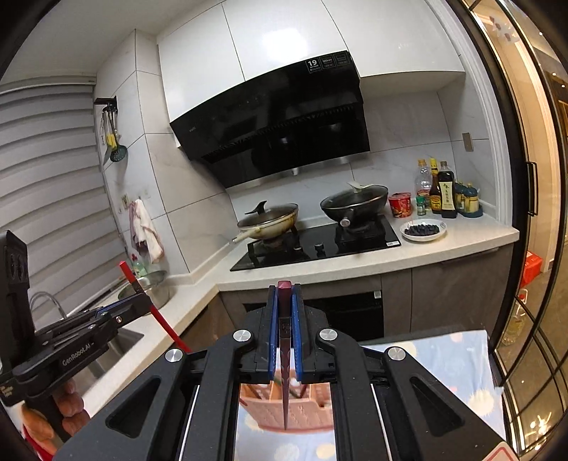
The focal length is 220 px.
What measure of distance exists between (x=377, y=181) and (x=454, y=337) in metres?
0.969

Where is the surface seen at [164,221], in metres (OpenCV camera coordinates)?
(-0.553, -0.080, 0.896)

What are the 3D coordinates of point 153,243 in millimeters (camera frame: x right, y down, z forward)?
(-617, 24, 900)

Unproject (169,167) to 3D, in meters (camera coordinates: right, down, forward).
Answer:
(-0.560, -0.344, 0.916)

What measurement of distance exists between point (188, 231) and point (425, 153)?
135.0 centimetres

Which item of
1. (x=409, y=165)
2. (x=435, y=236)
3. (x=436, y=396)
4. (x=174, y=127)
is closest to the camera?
(x=436, y=396)

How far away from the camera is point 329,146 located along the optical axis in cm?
104.7

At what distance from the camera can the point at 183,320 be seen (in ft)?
2.281

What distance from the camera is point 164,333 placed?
2.030 feet

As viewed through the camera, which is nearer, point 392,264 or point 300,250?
point 392,264

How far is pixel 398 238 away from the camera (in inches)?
31.31

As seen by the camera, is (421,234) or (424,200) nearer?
(421,234)

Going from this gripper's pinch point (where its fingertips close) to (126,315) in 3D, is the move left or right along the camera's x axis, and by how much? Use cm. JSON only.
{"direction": "left", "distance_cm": 12.8}

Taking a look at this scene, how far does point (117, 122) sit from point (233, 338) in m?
1.286

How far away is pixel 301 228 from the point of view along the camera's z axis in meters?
1.326

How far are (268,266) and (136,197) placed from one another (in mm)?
739

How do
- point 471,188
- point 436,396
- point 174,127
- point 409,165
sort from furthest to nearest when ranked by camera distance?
point 409,165 → point 174,127 → point 471,188 → point 436,396

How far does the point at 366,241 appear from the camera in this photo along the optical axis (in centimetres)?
87.4

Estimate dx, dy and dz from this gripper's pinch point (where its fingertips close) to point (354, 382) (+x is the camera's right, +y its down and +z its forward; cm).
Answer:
(1.9, 0.6, -7.7)

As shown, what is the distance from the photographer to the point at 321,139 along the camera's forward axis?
1020 mm

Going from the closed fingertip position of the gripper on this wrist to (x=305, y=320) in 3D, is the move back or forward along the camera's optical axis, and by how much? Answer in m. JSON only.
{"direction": "back", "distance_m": 0.041}

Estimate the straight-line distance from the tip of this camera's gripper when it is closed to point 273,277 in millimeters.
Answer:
714

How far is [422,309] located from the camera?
72.3cm

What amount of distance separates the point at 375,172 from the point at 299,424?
3.930 feet

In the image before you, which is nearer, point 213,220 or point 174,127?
point 174,127

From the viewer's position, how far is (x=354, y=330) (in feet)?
2.765

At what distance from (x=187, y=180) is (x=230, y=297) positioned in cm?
63.1
